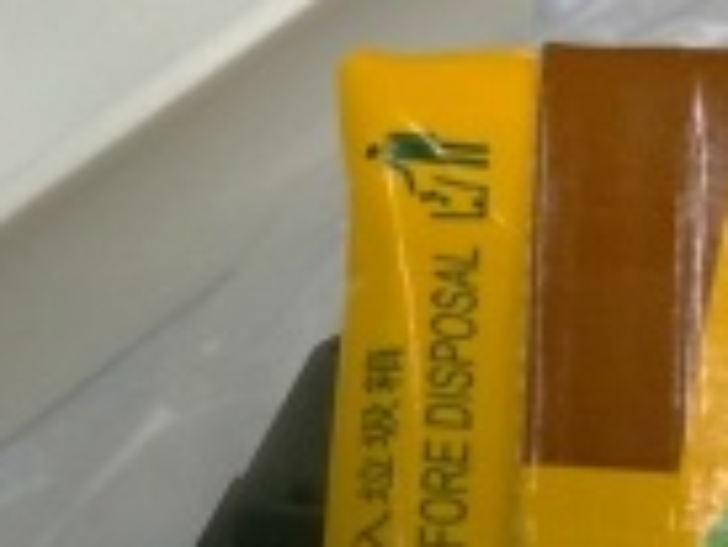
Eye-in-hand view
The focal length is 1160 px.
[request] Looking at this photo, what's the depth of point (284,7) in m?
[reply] about 0.167 m
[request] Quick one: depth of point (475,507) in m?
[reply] about 0.073 m
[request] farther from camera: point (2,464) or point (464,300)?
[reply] point (2,464)
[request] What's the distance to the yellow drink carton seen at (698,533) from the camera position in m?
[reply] about 0.068 m
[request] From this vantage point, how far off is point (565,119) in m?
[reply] about 0.077 m
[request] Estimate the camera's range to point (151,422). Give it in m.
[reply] about 0.234 m
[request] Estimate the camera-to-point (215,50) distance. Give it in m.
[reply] about 0.167 m
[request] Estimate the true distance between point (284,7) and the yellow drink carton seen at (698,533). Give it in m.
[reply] about 0.116 m
